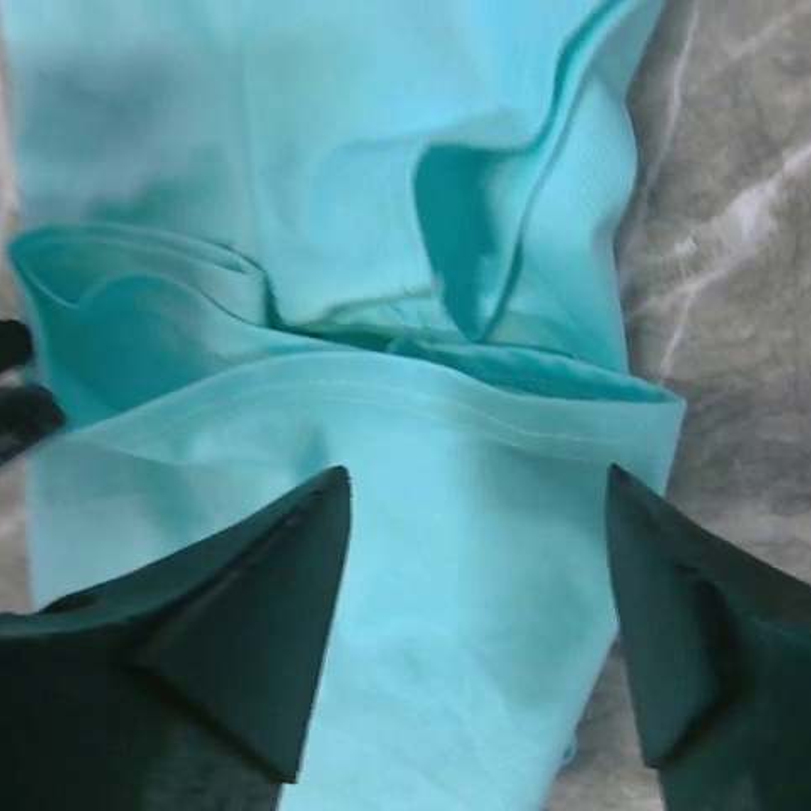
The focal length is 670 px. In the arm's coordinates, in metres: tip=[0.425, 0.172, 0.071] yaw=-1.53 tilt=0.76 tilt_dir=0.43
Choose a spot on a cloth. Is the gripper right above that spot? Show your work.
Cloth: pixel (313, 245)
Spot straight below the gripper: (511, 457)
Error right in the picture ~ -0.055 m
Error up in the picture ~ 0.054 m
Picture right, in the arm's axes = (cos(yaw), sin(yaw)) = (cos(-1.53), sin(-1.53)) = (0.041, -0.999)
Picture up, in the arm's axes = (-sin(yaw), cos(yaw)) = (0.999, 0.041)
Move = error right * picture right + error up * picture up = -0.055 * (0.041, -0.999) + 0.054 * (0.999, 0.041) = (0.052, 0.057) m
New position = tip + move = (0.425, 0.172) + (0.052, 0.057) = (0.477, 0.229) m
Distance to move = sqrt(0.052**2 + 0.057**2) = 0.077 m
Lined up (within 0.02 m)? 0.077 >= 0.02, so no
